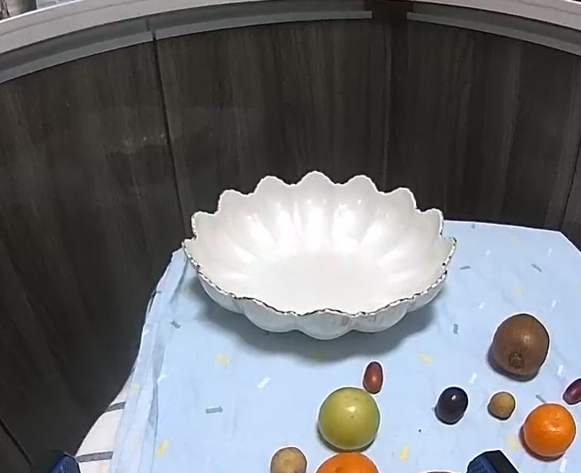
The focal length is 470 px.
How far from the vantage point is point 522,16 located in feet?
1.84

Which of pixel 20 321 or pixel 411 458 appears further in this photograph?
pixel 20 321

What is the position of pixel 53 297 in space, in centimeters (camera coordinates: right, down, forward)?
(-34.1, 7.8, 61.3)

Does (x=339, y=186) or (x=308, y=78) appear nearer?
(x=339, y=186)

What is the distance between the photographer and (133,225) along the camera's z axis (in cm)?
65.4

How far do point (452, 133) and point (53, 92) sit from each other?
62.3 centimetres

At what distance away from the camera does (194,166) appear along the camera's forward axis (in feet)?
2.23

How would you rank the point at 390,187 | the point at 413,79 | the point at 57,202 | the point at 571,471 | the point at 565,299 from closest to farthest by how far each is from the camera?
the point at 571,471 < the point at 565,299 < the point at 57,202 < the point at 413,79 < the point at 390,187

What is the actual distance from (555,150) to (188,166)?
1.784 feet

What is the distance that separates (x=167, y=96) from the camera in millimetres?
611

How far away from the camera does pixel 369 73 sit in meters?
0.81

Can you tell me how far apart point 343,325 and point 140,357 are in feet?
0.65

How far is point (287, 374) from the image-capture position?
40.5 cm

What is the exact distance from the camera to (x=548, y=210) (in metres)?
0.66

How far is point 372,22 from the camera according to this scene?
0.77 m

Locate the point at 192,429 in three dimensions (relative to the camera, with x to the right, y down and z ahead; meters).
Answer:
(-0.079, 0.154, 0.350)

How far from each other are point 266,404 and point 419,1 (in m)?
0.67

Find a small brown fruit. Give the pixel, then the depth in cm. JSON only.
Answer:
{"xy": [288, 464], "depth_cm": 30.3}
